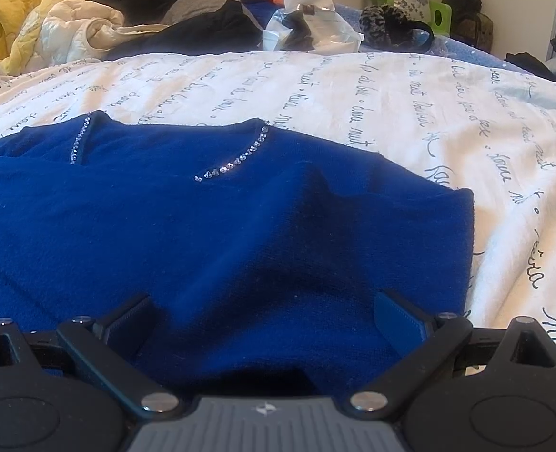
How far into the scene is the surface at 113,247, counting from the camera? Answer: 7.1 inches
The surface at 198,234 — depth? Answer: 7.3 inches
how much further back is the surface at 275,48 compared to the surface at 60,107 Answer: 8.6 inches
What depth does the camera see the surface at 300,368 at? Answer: 4.3 inches
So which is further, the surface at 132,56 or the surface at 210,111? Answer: the surface at 132,56
